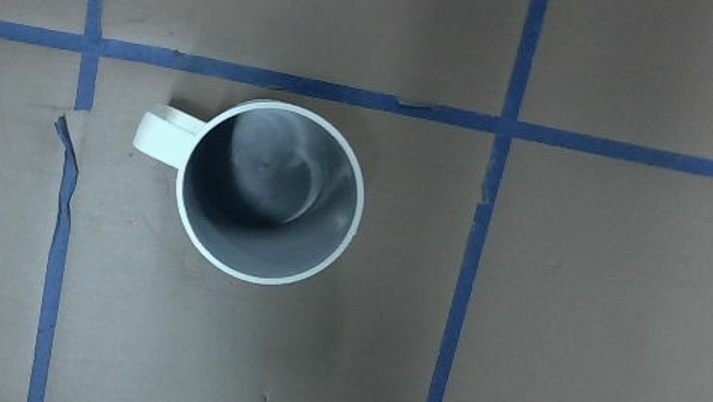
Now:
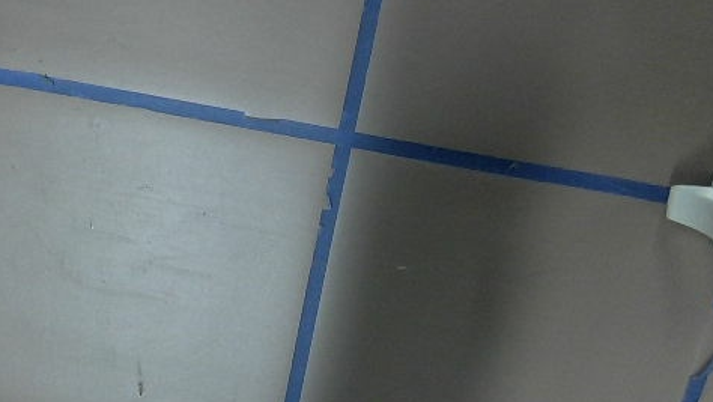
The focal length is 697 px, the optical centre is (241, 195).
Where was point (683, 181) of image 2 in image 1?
out of view
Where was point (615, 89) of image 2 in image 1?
out of view
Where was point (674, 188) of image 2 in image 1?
out of view
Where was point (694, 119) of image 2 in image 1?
out of view
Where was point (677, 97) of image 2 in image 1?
out of view
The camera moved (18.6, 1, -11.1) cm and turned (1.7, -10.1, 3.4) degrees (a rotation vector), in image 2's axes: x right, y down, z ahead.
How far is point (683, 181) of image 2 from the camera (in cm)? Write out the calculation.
Same point in image 1: out of view, so can't triangulate
Depth by eye: about 40.8 cm
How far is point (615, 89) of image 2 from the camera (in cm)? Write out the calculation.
Same point in image 1: out of view, so can't triangulate
Depth by eye: about 40.3 cm
